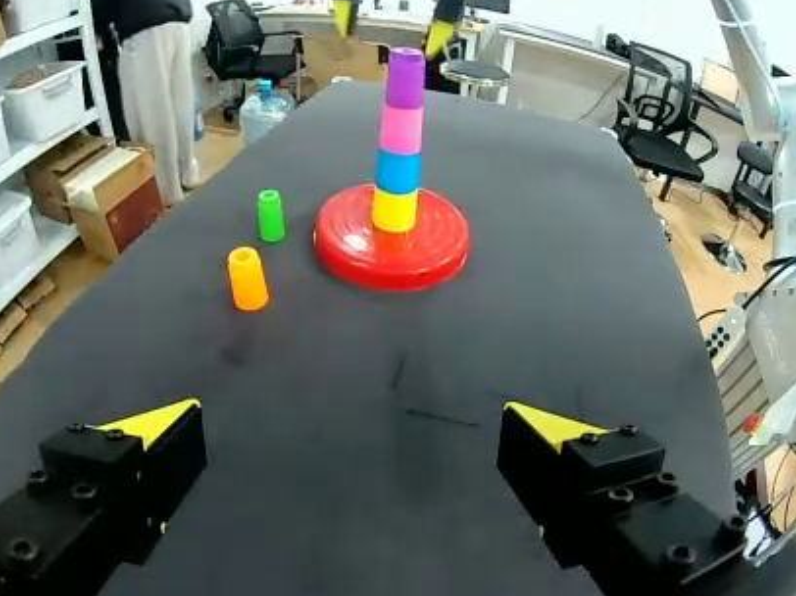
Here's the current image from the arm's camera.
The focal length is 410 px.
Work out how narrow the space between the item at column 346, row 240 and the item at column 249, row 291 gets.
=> 70 mm
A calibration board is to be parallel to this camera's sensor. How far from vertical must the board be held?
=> 44°
